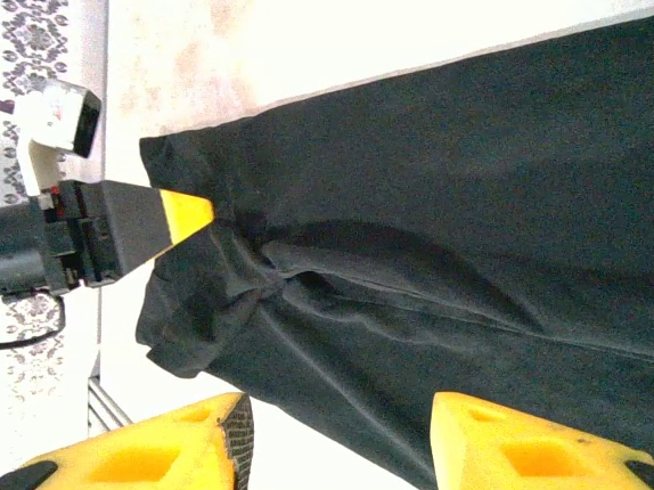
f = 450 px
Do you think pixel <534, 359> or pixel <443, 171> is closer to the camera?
pixel <534, 359>
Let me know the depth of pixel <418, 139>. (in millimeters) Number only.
252
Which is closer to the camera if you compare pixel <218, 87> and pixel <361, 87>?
pixel <361, 87>
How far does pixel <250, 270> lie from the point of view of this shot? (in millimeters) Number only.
334
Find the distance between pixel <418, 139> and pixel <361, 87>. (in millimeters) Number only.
57
